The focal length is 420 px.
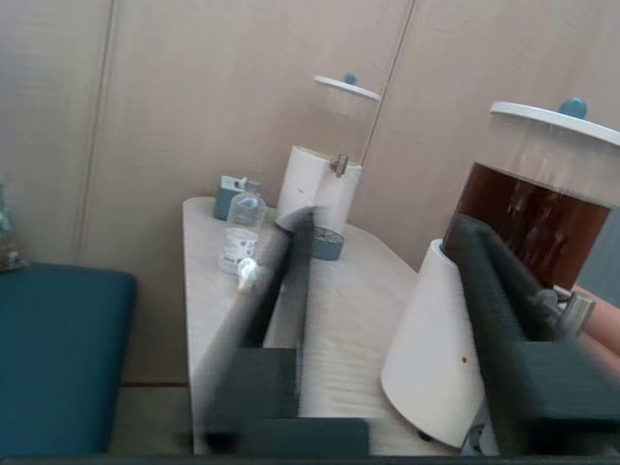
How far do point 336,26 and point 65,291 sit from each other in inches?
42.45

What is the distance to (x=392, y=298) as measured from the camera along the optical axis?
3.250 feet

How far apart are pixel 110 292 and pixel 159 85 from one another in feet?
1.95

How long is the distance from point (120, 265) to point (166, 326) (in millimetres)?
277

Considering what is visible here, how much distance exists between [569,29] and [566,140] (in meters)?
1.45

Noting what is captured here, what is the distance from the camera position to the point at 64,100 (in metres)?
1.16

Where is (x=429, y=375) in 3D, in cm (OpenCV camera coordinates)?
(15.8, 18.6, 53.5)

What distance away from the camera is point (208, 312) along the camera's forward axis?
0.72 m

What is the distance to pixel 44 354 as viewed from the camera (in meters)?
0.94

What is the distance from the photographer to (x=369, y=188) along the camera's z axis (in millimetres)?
1536

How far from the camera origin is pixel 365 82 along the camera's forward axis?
138.9 centimetres

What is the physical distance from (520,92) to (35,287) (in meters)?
1.75

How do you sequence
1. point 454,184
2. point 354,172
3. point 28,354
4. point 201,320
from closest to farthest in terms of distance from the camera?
point 201,320 → point 28,354 → point 354,172 → point 454,184

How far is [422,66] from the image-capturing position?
1410 millimetres

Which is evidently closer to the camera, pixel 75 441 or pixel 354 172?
pixel 75 441

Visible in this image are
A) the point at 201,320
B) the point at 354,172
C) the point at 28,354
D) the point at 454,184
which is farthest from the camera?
the point at 454,184

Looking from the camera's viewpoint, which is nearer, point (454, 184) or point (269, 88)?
point (269, 88)

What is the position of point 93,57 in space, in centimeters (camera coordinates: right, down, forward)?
(-55.3, -45.2, 114.2)

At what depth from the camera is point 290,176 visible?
47.46 inches

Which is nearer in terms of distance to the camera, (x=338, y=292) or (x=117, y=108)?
(x=338, y=292)

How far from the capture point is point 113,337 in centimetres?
104.8

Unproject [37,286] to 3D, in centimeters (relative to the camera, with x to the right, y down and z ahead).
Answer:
(-70.4, 14.1, 115.9)

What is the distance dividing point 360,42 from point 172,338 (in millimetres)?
1192
